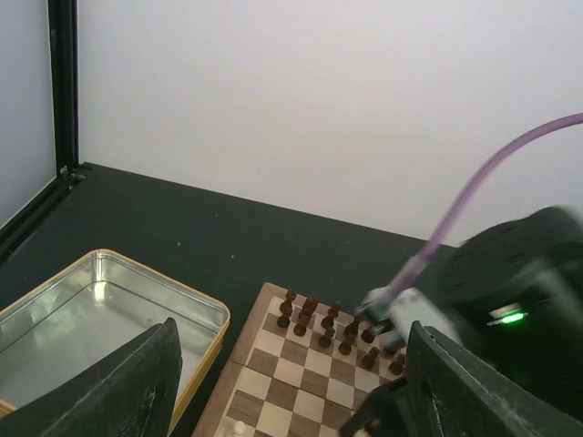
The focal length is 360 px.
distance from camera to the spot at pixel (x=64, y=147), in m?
0.652 m
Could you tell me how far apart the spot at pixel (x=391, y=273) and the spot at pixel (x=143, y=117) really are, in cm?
54.3 cm
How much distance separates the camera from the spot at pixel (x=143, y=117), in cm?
65.8 cm
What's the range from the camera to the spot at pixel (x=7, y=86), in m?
0.473 m
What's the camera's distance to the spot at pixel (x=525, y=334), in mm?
145 mm
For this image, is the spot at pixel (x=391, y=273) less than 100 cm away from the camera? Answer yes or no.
yes
